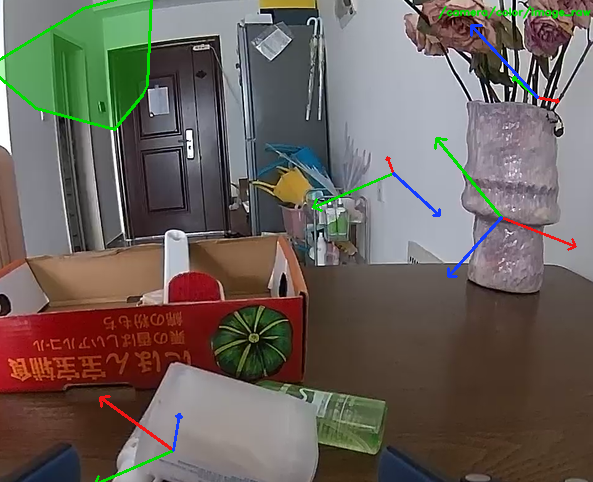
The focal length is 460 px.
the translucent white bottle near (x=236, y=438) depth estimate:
197 millimetres
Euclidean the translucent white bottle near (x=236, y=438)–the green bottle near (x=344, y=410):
79 millimetres
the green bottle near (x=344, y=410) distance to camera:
252 millimetres
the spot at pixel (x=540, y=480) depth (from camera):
218 millimetres
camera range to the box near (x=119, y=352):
314 millimetres
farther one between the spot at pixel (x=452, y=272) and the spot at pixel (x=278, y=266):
the spot at pixel (x=452, y=272)
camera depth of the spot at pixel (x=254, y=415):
211 millimetres
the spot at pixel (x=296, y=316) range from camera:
324 millimetres
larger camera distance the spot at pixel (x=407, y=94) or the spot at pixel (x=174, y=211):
the spot at pixel (x=174, y=211)
